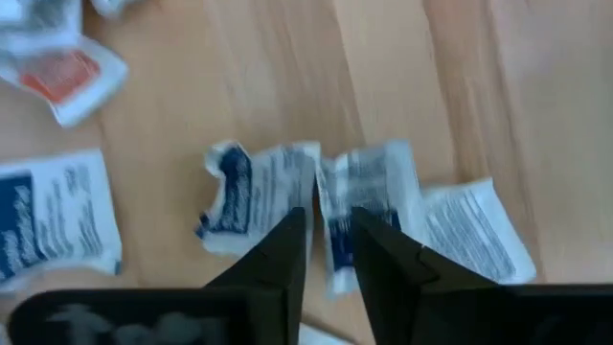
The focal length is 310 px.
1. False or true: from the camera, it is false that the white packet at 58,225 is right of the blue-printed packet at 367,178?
True
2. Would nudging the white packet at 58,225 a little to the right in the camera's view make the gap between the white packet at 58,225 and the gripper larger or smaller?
Smaller
